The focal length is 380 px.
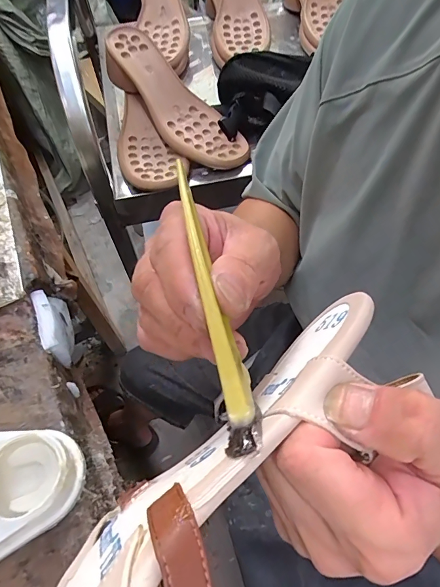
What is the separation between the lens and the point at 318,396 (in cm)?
14.1

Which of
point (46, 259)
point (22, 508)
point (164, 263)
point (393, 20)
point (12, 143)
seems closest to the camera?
point (164, 263)

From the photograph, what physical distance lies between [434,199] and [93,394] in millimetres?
1003

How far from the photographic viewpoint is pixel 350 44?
26.5cm

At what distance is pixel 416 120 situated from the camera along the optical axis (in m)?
0.24

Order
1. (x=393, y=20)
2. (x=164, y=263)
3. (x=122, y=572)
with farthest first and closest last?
(x=393, y=20), (x=164, y=263), (x=122, y=572)

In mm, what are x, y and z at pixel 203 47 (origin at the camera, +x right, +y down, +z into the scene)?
(-33, -491, 764)

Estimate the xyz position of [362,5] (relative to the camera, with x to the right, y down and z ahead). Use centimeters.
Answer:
(9.6, -19.3, 25.7)

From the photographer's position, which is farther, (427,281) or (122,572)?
(427,281)

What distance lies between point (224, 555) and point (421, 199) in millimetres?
941

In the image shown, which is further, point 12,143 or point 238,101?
point 12,143

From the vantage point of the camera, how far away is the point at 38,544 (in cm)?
33.0

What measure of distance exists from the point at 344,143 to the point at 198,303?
207mm

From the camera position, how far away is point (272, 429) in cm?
13.3

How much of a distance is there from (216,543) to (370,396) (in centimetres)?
94.9

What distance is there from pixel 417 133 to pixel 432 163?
0.02 metres

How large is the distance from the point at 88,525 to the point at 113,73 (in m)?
0.55

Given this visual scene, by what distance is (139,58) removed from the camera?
0.51 metres

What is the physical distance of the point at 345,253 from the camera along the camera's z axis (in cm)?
31.2

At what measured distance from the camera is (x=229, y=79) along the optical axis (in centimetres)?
53.6

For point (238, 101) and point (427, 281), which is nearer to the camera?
point (427, 281)

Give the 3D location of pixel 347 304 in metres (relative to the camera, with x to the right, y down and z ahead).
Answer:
(0.061, 0.005, 0.182)

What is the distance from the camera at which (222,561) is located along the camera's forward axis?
2.900 feet
